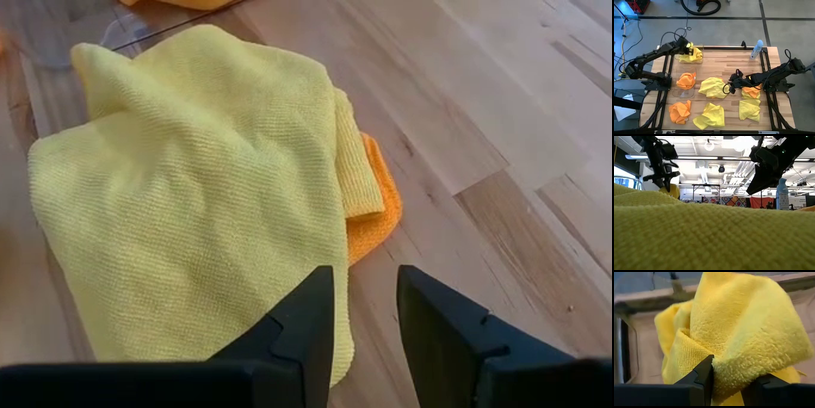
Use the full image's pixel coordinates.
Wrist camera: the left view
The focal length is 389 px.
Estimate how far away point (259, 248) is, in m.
0.177
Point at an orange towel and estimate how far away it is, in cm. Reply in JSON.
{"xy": [381, 218], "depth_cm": 20.7}
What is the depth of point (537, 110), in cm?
25.8
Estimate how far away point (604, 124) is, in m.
0.250
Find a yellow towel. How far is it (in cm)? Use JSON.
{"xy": [184, 190], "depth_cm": 18.0}
